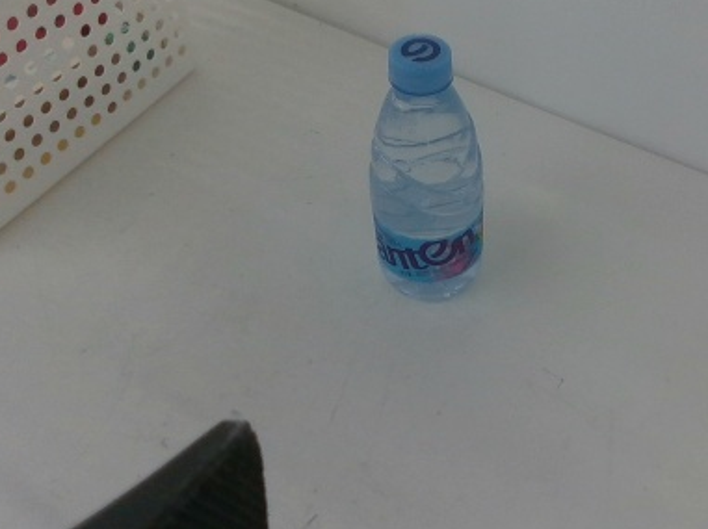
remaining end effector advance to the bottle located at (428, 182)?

33.2 cm

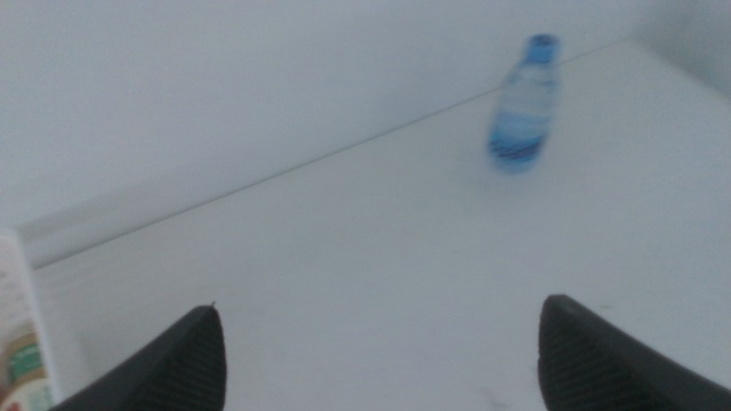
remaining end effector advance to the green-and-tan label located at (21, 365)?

26.1 cm

